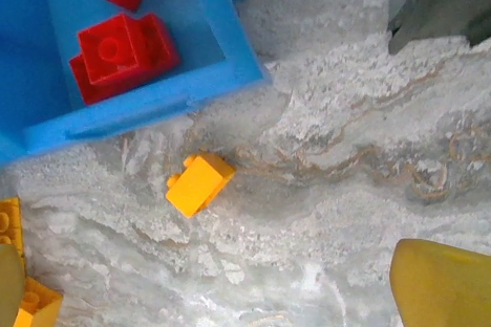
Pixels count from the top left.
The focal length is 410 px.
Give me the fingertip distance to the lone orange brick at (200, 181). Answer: Approximately 5.2 inches
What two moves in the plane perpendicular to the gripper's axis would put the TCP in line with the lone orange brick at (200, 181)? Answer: 0.1 inches left and 2.4 inches down
